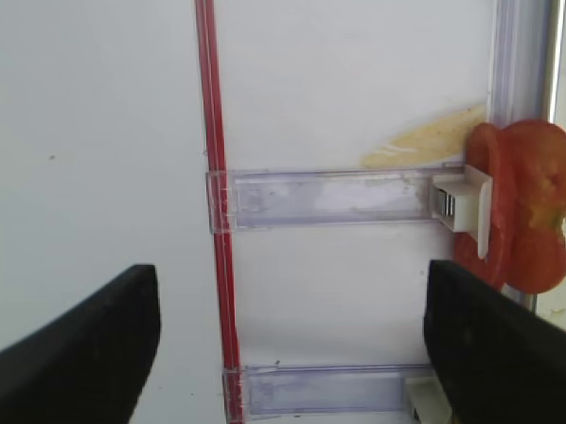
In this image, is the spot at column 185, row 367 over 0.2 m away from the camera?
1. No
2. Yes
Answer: 2
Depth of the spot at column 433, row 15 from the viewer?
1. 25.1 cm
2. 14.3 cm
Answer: 1
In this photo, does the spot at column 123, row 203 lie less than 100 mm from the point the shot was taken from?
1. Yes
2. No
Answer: 2
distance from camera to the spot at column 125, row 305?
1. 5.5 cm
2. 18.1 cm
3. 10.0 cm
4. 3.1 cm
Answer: 3
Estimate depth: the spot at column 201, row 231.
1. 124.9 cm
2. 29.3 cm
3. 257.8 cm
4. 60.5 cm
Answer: 2
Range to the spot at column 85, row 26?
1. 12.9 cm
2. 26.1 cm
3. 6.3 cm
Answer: 2
